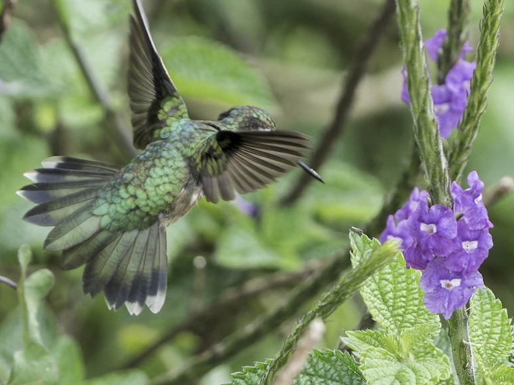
Query: Ignore everything else; how wide is the purple flower cluster seen at <444, 243>, in inches? A rough figure will do.
Result: 1 inch.
Query: Say the depth of the purple flower cluster seen at <444, 243>. Use inches. A rough figure will do.
Result: 11 inches.
